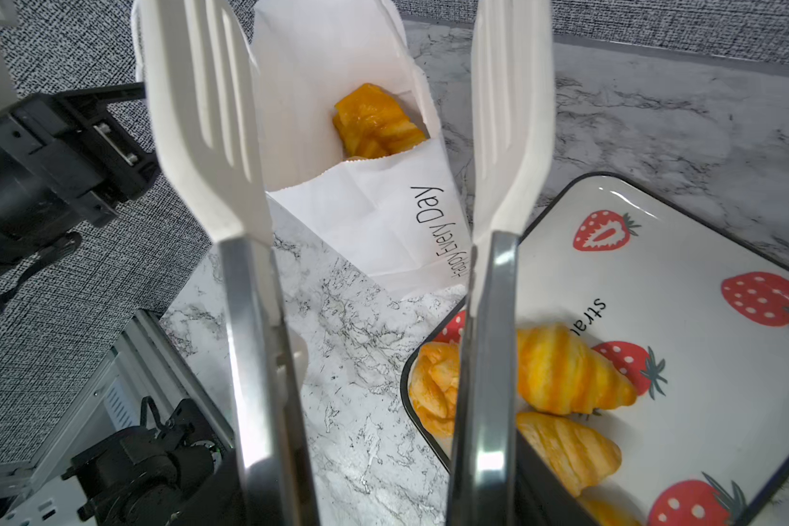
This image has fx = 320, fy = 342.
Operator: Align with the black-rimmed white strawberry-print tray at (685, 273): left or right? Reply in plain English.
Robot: Right, as far as I can tell.
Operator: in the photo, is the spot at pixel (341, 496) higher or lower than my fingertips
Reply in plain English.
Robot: In the photo, the spot at pixel (341, 496) appears lower than the fingertips.
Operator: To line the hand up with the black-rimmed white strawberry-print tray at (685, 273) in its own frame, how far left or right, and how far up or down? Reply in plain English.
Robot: Go 298 mm to the right and 93 mm down.
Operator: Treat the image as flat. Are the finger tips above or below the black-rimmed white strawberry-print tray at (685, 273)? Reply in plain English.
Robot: In the image, the finger tips are below the black-rimmed white strawberry-print tray at (685, 273).
